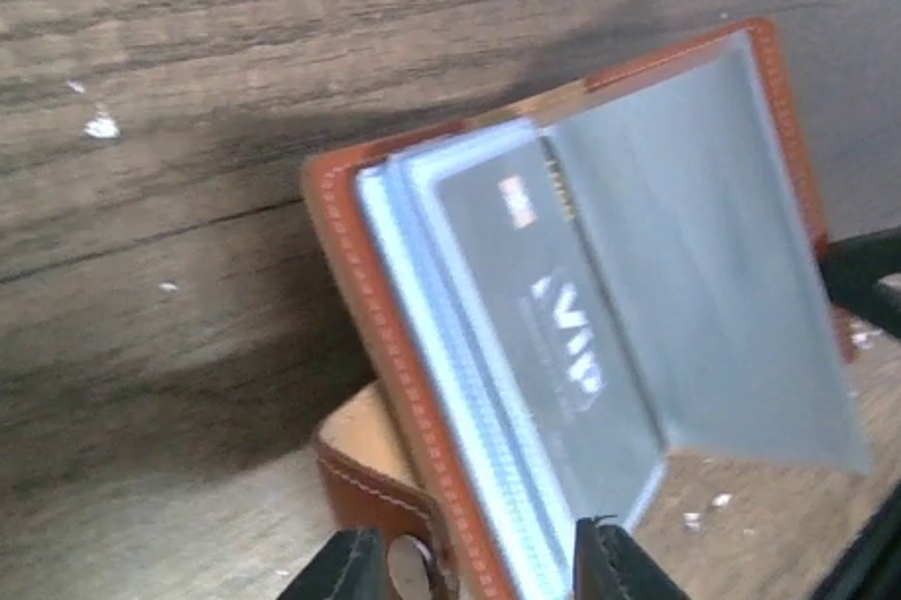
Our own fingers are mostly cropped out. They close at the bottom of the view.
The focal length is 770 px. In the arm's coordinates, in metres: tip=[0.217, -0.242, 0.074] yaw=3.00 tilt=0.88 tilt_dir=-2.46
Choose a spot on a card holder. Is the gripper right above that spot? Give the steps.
Card holder: at (364, 451)
Spot straight below the gripper: (259, 520)
Error right in the image ≈ 0.004 m
Error up in the image ≈ 0.014 m
Image right, in the arm's axes = (cos(yaw), sin(yaw)) = (cos(3.00), sin(3.00)) = (-0.990, 0.141)
Image up, in the arm's axes = (-sin(yaw), cos(yaw)) = (-0.141, -0.990)
Move = error right · image right + error up · image up = 0.004 · (-0.990, 0.141) + 0.014 · (-0.141, -0.990) = (-0.006, -0.013) m
Target = tip + move = (0.217, -0.242) + (-0.006, -0.013) = (0.211, -0.255) m
Distance to move = √((-0.006)² + (-0.013)²) = 0.014 m
Lined up (within 0.02 m)? 0.014 < 0.02, so yes
